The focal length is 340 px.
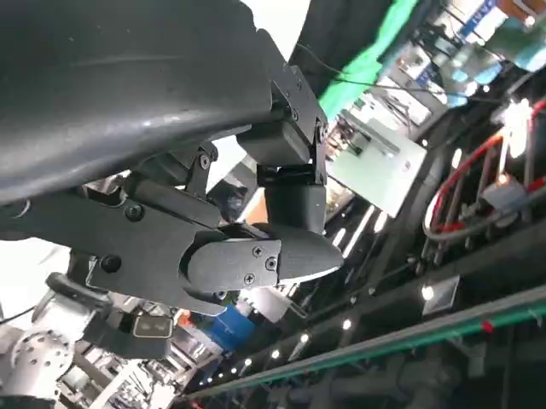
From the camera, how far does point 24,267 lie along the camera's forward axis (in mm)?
364

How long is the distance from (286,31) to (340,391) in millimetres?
3461

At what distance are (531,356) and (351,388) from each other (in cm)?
154.4

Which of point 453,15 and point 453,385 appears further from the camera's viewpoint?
point 453,15

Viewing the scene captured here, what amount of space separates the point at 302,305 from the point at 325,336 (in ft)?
3.70

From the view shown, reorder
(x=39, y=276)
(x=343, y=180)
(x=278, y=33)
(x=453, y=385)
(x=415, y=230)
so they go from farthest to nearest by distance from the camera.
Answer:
(x=415, y=230)
(x=453, y=385)
(x=343, y=180)
(x=278, y=33)
(x=39, y=276)

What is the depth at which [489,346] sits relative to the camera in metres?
2.42

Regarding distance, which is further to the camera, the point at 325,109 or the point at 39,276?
the point at 325,109

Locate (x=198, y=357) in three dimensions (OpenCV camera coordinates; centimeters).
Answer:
(-133.8, 257.7, 565.0)

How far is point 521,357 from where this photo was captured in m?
2.19

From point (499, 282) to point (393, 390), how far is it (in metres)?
1.22

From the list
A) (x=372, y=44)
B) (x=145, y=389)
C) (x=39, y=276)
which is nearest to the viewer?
(x=39, y=276)

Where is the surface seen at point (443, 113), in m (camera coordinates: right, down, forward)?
(2.494, -1.395, 5.029)

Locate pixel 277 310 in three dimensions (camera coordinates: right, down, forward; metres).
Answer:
(0.002, 1.684, 5.377)

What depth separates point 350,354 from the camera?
10.079 ft

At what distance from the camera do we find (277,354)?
4747 millimetres

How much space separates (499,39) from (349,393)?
10.178 ft

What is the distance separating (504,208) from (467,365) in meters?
1.34

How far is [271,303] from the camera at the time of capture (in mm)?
5397

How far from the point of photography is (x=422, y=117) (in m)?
5.02

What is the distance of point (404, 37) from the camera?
1075mm

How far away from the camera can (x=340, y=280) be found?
4.75 meters

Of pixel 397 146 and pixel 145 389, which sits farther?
pixel 145 389
